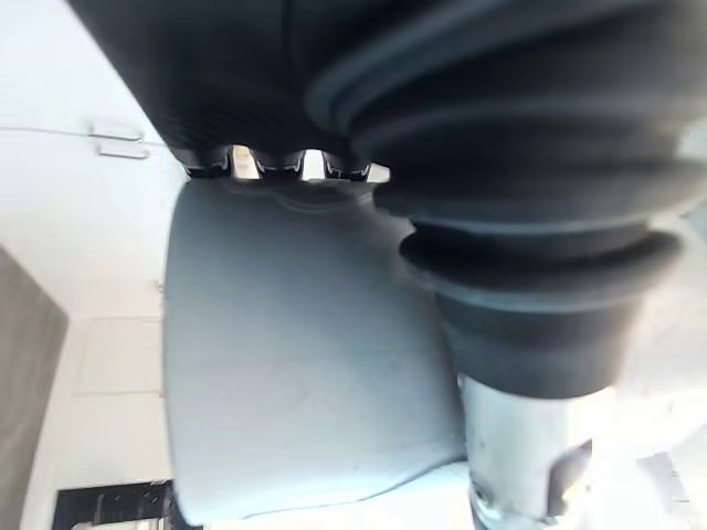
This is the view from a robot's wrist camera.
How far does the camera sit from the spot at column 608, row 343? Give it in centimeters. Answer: Approximately 6.2 cm.
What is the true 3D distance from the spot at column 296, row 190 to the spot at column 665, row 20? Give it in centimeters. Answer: Around 8.0 cm.
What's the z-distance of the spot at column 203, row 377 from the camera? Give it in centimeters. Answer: Maybe 7.4 cm.
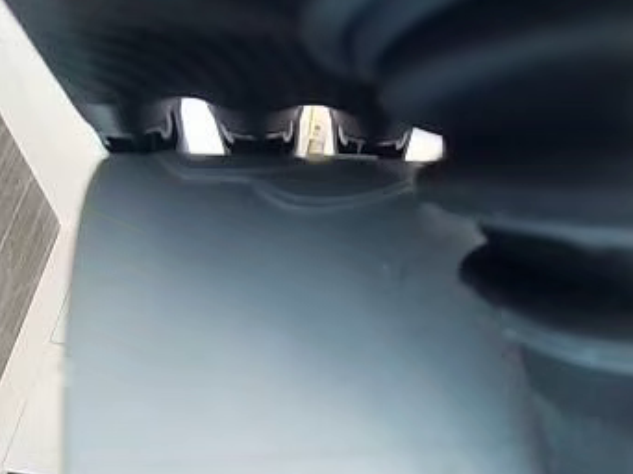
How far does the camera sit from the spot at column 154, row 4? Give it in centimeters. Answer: Approximately 7.3 cm.
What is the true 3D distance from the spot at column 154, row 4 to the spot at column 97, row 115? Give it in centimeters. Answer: Around 3.2 cm.
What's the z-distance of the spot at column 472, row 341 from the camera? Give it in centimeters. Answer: Maybe 7.9 cm.
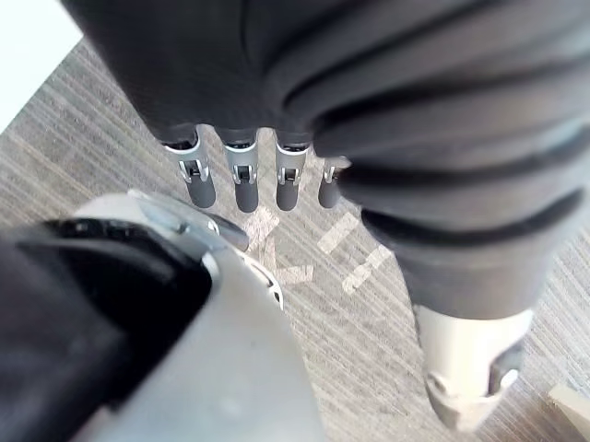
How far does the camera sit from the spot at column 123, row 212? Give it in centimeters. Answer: Approximately 16.2 cm.
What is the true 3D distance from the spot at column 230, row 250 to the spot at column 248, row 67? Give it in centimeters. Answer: Around 11.5 cm.
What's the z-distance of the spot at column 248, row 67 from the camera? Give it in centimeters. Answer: Maybe 6.2 cm.
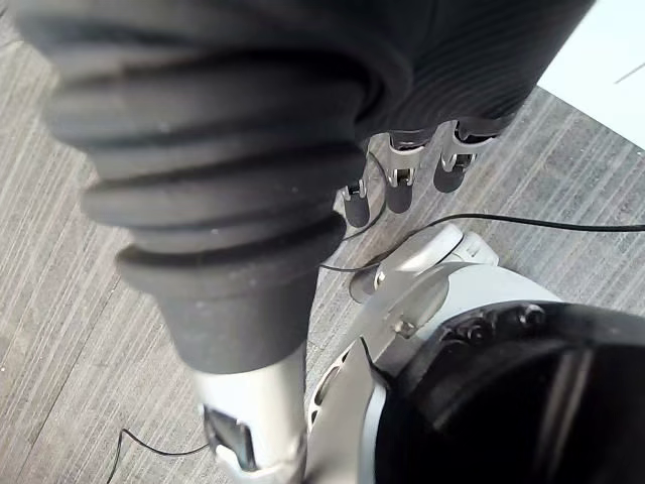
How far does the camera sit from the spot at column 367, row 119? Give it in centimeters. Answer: Approximately 7.5 cm.
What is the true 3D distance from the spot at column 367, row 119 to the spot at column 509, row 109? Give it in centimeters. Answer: Around 8.7 cm.
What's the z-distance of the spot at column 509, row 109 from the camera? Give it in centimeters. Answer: Maybe 12.4 cm.
